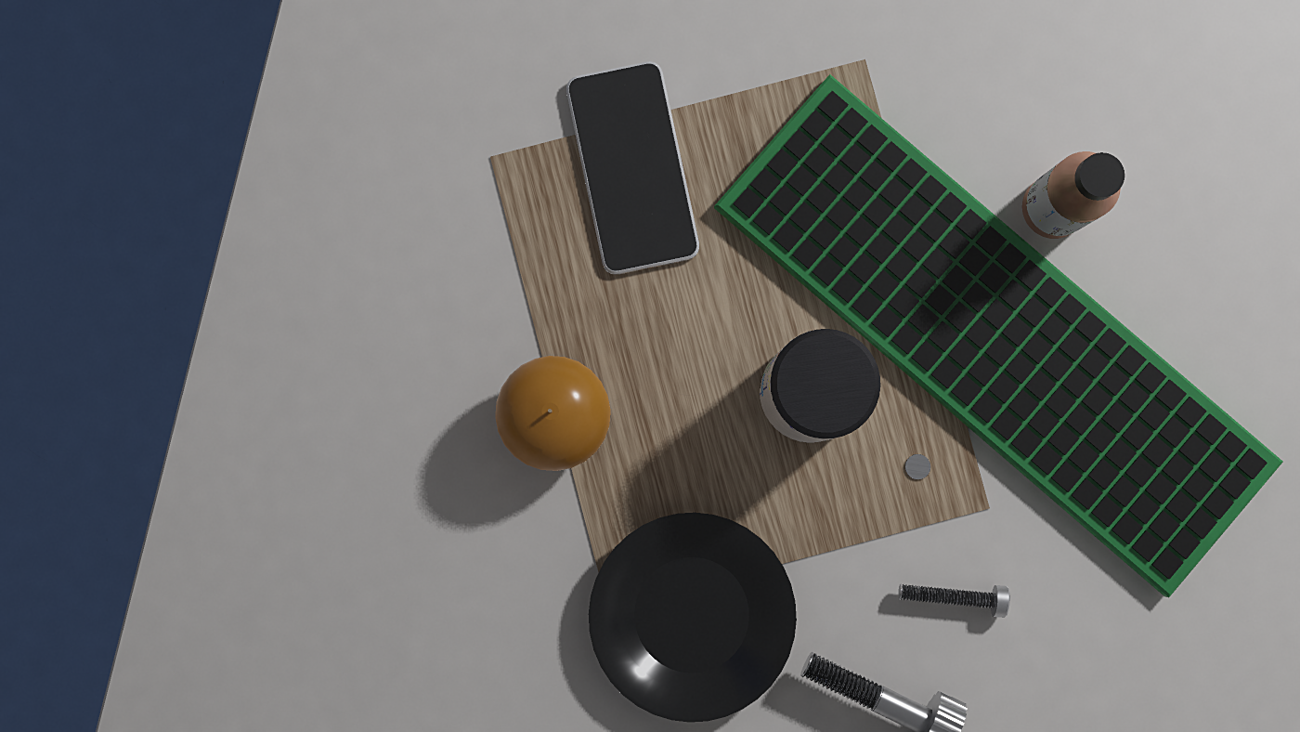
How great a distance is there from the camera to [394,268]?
1235mm

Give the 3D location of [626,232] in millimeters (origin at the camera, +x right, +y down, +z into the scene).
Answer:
(-17, -98, 1228)

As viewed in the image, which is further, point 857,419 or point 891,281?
point 891,281

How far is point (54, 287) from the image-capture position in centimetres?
206.6

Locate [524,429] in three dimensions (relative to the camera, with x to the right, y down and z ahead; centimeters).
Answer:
(-8.7, 4.4, 115.5)

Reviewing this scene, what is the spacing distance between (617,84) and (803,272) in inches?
7.68

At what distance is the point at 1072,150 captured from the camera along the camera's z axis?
124.4 cm

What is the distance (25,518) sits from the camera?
2.046 metres

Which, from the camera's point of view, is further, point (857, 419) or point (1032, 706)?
point (1032, 706)

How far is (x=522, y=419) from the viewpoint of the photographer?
1.155 metres

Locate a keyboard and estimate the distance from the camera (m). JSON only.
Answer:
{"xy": [998, 335], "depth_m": 1.218}

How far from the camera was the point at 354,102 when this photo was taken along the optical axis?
124.3 centimetres

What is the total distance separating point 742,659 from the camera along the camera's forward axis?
1.207 metres

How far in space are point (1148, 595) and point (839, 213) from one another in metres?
0.358

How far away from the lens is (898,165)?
4.014 ft

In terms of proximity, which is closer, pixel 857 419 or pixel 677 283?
pixel 857 419

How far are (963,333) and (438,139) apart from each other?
16.21 inches

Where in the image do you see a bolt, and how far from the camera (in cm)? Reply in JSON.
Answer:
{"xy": [887, 699], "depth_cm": 118.2}

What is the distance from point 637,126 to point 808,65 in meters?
0.137
